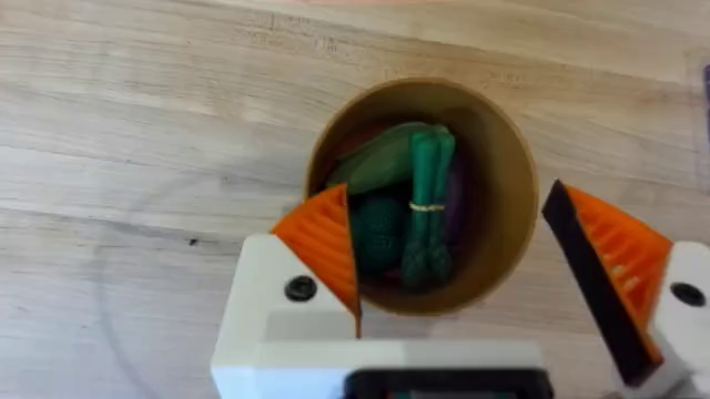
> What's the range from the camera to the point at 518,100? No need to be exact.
Approx. 36 cm
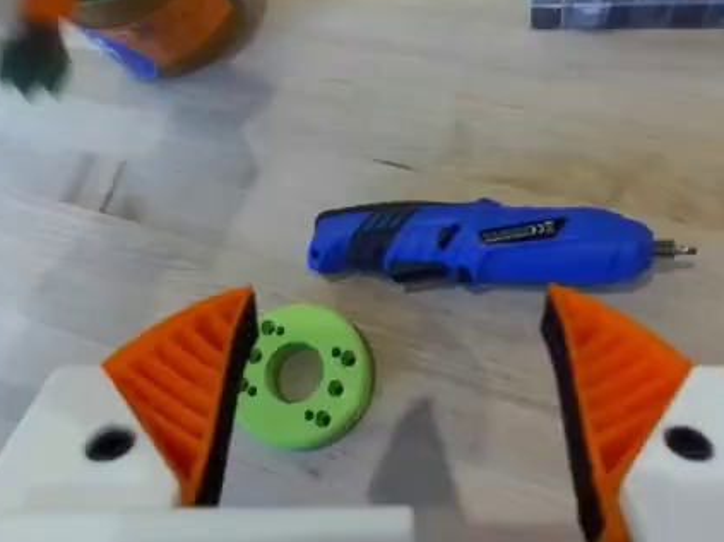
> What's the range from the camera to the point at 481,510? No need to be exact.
Approx. 35 cm
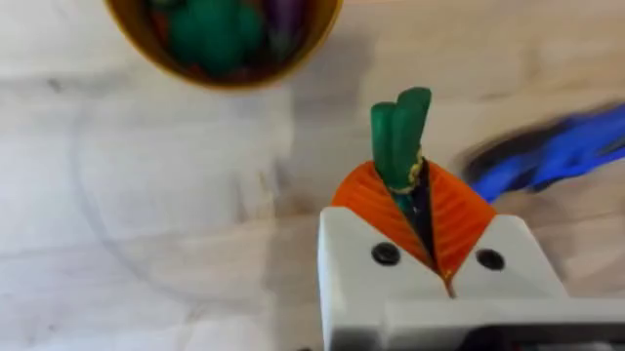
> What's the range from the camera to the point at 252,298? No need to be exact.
Approx. 37 cm
